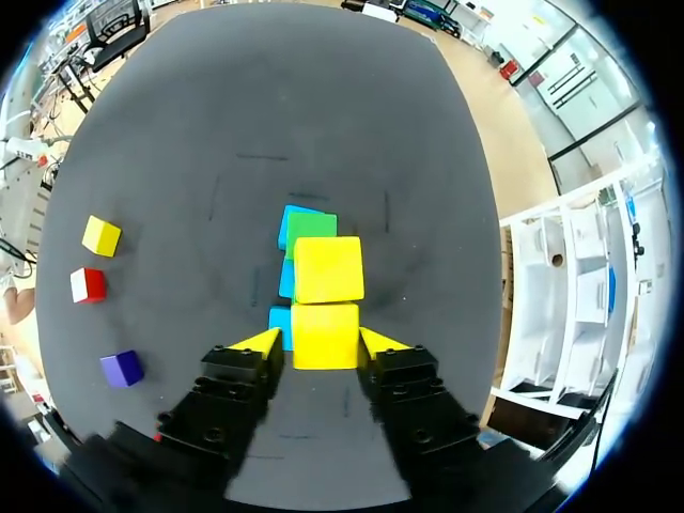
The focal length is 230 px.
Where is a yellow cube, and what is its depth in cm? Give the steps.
Pixel: (328, 264)
Opposite edges: (295, 270), (361, 268)
Span in pixels = √((361 − 295)² + (270 − 268)²) = 66 px
True span ≈ 3.0 cm
Depth = focal length × true span ÷ span in pixels = 230 × 3.0 ÷ 66 = 10.5 cm
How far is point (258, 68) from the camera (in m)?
0.216
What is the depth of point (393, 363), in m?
0.071
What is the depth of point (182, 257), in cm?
16.8
